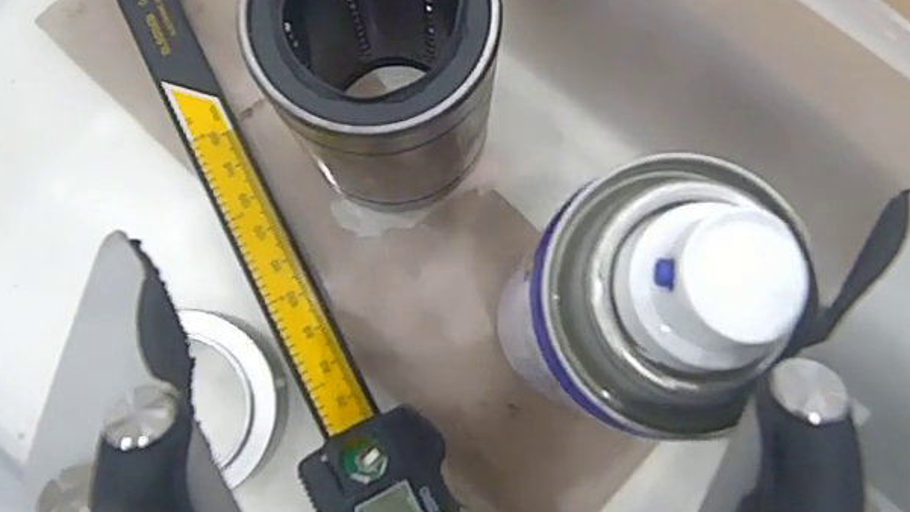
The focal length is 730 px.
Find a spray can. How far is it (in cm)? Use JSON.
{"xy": [666, 284], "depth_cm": 8.5}
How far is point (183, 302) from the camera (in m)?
0.199
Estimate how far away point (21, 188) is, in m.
0.203
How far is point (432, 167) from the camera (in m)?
0.165
